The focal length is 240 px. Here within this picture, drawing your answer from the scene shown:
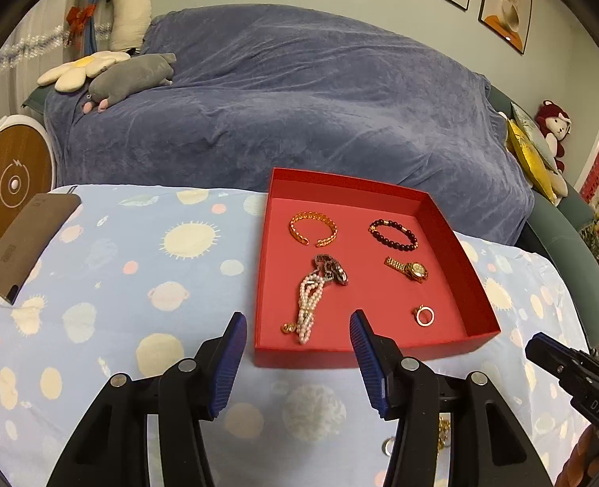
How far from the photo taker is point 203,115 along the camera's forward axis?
64.7 centimetres

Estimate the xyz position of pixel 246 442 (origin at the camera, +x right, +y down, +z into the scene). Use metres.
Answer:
(-0.039, 0.145, 0.132)

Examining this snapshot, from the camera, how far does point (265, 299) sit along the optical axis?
0.744 ft

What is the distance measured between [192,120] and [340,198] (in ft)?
1.91

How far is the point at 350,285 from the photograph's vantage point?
0.840ft

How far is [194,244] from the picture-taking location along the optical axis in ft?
0.85

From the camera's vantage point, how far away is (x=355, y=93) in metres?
0.89

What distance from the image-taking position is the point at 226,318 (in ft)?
0.67

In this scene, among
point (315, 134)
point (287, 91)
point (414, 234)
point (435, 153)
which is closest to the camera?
point (414, 234)

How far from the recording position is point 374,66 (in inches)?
34.47

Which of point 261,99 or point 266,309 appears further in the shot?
point 261,99

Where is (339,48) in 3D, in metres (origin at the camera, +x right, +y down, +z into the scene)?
(0.181, -0.895, 0.848)

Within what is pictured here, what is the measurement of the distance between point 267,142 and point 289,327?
61.2 centimetres

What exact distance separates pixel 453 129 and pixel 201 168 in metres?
1.10

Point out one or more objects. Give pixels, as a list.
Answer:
- flat brown card (29, 244)

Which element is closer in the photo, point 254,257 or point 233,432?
point 233,432

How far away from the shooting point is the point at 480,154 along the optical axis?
32.54 inches

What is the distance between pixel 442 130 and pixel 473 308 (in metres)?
0.99
